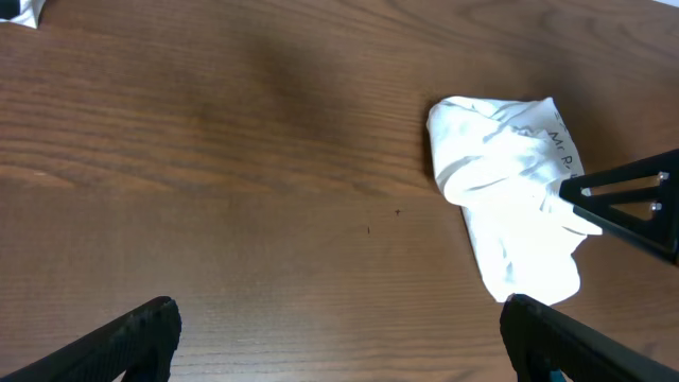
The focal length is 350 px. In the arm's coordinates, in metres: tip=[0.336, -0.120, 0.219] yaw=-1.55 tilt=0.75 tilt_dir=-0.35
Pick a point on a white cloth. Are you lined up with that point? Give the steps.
White cloth: pixel (503, 148)
Spot straight below the gripper: (258, 285)
Gap right in the image ≈ 0.220 m
Gap up in the image ≈ 0.132 m
Image right, in the arm's axes = (cos(yaw), sin(yaw)) = (cos(-1.55), sin(-1.55)) = (0.021, -1.000)
Image up, in the arm's axes = (-sin(yaw), cos(yaw)) = (1.000, 0.021)
Move = gap right × image right + gap up × image up = 0.220 × (0.021, -1.000) + 0.132 × (1.000, 0.021) = (0.137, -0.217) m
Target = tip + move = (0.336, -0.120) + (0.137, -0.217) = (0.473, -0.337) m
Length of the move = √(0.137² + (-0.217)²) = 0.257 m
Lined up (within 0.02 m)? 0.257 ≥ 0.02, so no
